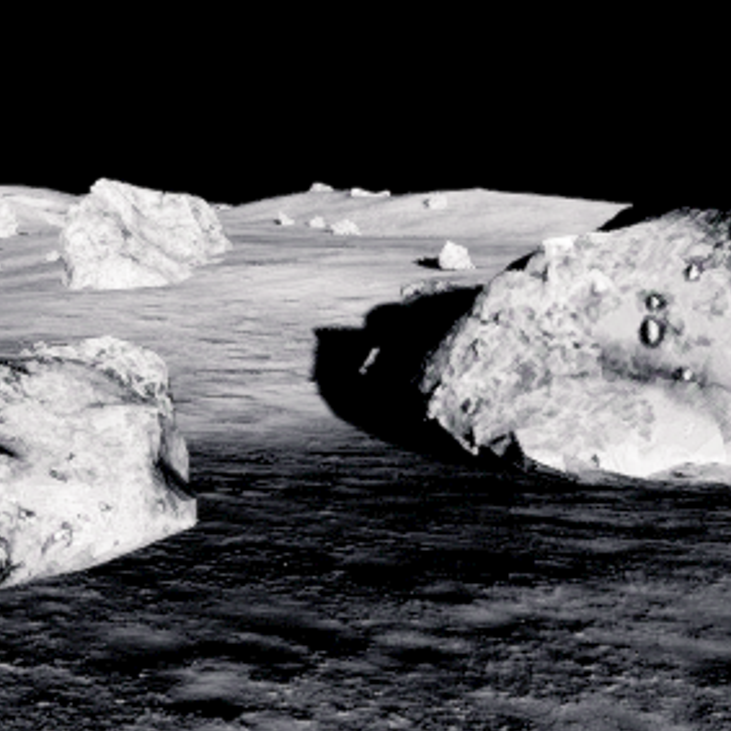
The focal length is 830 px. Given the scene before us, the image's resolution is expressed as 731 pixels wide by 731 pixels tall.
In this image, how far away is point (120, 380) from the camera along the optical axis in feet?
41.1

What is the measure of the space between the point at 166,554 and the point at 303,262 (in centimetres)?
4963

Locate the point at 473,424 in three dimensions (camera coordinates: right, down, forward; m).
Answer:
(2.17, 1.23, 17.96)

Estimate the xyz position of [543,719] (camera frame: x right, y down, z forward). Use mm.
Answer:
(1451, 2991, 7387)

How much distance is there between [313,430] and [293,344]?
14404 mm

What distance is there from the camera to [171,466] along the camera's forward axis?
1292cm

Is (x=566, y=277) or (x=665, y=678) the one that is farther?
(x=566, y=277)

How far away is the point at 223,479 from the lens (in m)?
17.1

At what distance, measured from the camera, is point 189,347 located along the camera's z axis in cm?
3853

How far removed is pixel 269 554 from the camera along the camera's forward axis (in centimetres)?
1167

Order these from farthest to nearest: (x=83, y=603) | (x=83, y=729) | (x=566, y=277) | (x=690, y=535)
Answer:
(x=566, y=277) → (x=690, y=535) → (x=83, y=603) → (x=83, y=729)

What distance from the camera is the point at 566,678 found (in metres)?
8.31

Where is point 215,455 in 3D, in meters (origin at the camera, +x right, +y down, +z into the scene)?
(-3.85, 2.25, 20.50)

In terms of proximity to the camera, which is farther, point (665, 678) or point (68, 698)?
point (665, 678)

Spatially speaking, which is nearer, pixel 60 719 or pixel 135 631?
pixel 60 719

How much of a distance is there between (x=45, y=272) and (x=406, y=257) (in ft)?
98.4

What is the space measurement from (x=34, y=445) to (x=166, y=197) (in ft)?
193

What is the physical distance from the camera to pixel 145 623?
863cm

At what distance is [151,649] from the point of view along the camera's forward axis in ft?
26.2

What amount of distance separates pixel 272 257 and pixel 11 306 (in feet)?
69.7

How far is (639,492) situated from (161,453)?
10111mm

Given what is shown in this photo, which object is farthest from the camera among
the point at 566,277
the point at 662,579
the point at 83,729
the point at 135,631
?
the point at 566,277

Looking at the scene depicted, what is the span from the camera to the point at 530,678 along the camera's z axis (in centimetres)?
823
